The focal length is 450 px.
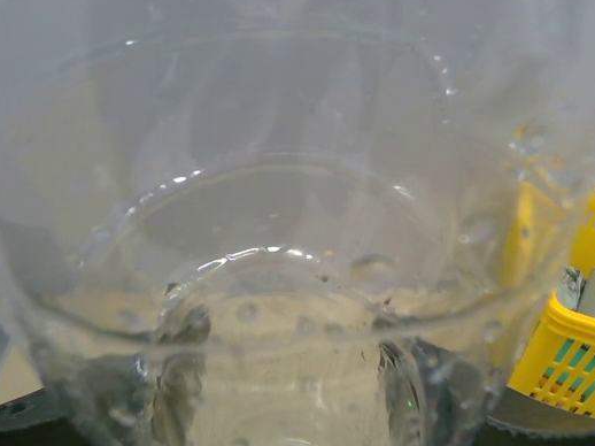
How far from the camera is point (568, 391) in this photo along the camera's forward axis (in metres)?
0.46

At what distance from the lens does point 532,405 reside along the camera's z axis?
0.07 metres

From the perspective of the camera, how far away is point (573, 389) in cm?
45.2

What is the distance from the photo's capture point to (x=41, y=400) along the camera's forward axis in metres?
0.08

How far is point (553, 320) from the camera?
1.320 feet

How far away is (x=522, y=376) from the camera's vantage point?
47.2cm

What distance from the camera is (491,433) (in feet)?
0.19

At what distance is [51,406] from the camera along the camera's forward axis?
2.96 inches

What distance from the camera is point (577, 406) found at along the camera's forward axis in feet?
1.53
